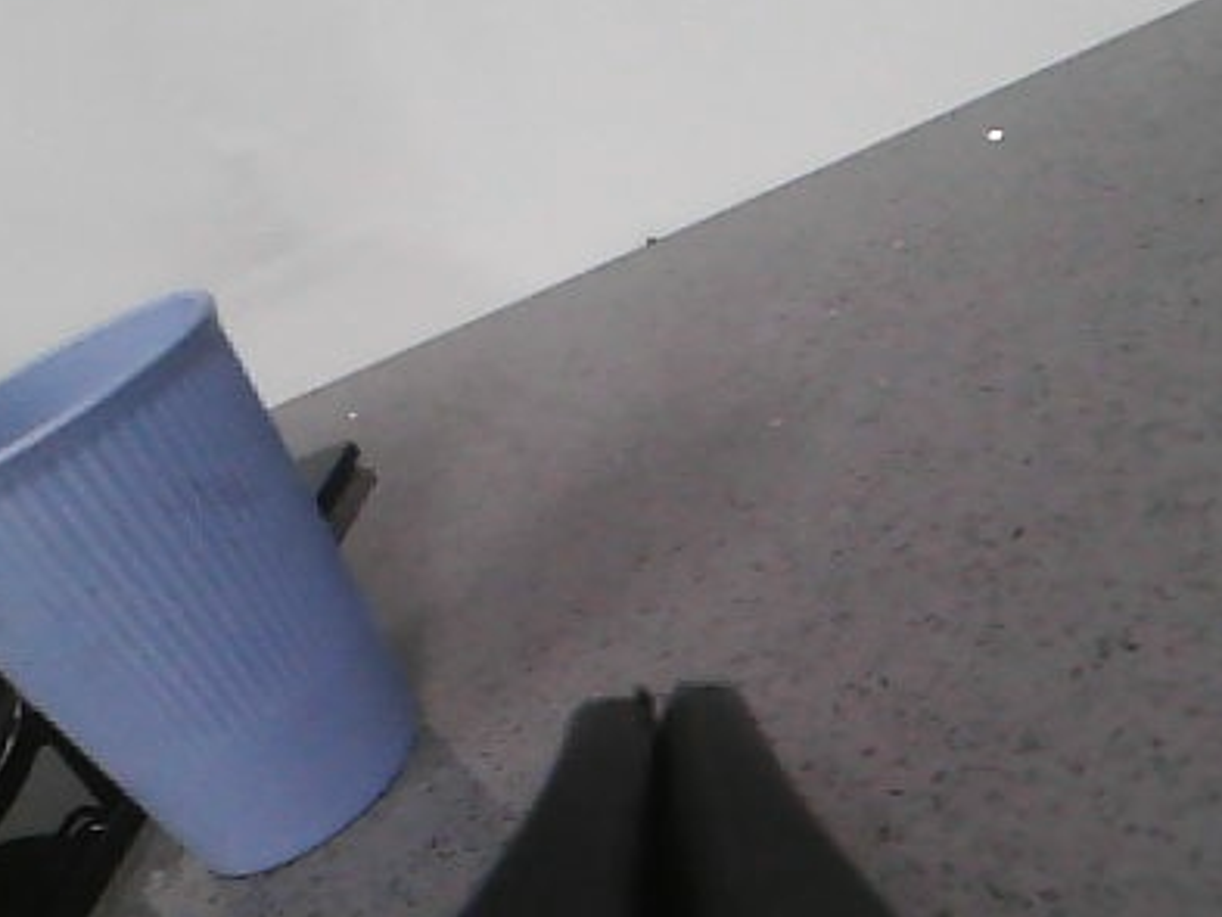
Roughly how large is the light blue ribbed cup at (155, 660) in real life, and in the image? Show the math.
Actual span ≈ 12.0 cm
Endpoints: (12, 378), (261, 868)
Span in the image = √((261 − 12)² + (868 − 378)²) = 550 px
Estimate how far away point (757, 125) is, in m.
0.56
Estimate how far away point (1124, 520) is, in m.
0.28
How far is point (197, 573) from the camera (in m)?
0.29
